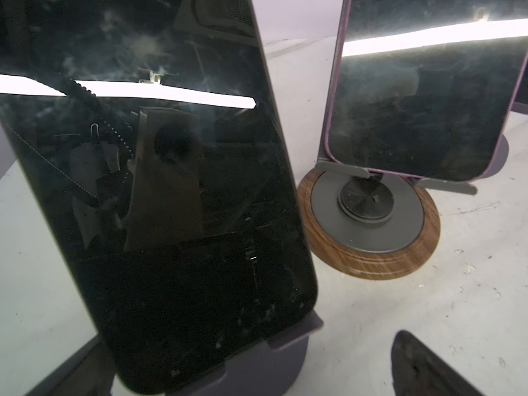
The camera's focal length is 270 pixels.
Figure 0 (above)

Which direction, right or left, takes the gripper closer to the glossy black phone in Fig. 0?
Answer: left
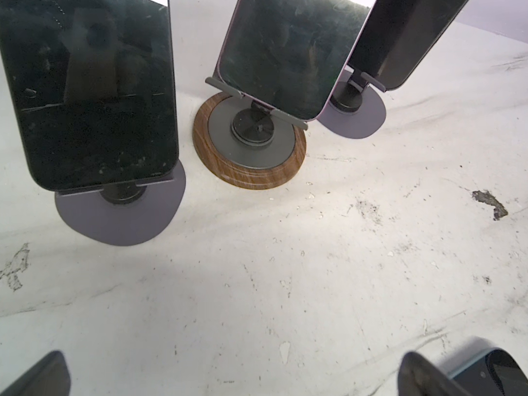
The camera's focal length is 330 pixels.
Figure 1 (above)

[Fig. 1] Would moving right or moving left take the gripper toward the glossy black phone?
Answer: right
